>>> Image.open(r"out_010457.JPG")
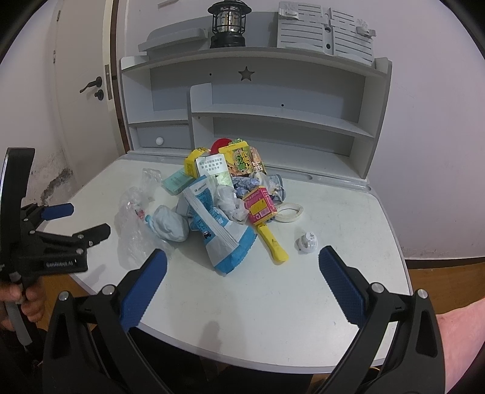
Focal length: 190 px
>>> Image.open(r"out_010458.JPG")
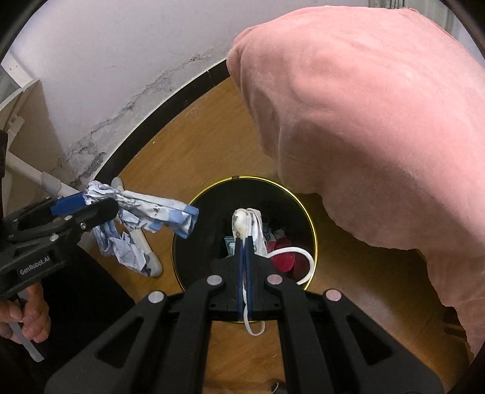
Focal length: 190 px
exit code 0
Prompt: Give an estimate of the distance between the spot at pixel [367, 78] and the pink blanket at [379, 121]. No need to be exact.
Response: The distance is about 6 centimetres.

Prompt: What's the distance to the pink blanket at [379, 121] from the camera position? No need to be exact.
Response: Depth: 13 centimetres.

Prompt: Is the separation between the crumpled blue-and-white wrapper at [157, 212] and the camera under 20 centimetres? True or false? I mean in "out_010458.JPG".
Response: True.

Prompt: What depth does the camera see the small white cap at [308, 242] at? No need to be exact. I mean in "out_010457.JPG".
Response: Depth: 25 centimetres.

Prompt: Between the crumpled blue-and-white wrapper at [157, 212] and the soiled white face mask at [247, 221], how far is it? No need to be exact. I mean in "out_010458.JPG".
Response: Roughly 7 centimetres.

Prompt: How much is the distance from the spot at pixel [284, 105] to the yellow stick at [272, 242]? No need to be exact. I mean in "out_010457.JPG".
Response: About 43 centimetres apart.

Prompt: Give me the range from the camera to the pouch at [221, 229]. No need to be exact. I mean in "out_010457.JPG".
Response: It's 22 centimetres away.

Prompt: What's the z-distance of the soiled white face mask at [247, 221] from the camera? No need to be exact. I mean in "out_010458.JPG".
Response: I'd estimate 15 centimetres.

